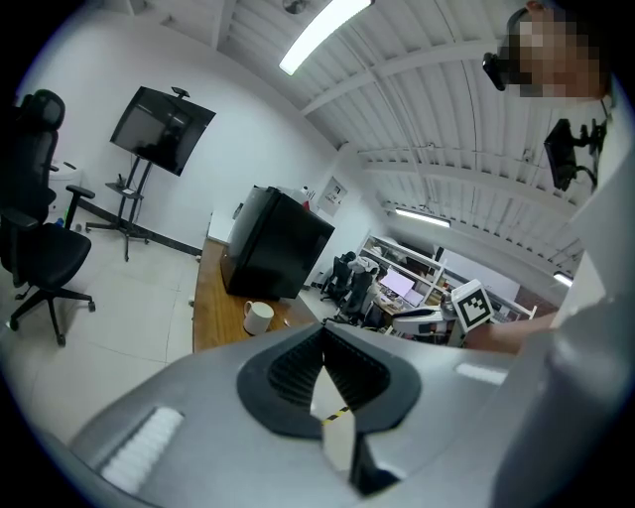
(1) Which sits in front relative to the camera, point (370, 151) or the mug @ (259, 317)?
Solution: mug @ (259, 317)
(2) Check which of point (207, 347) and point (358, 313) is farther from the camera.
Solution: point (358, 313)
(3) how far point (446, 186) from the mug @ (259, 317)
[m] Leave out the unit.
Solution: 2.98
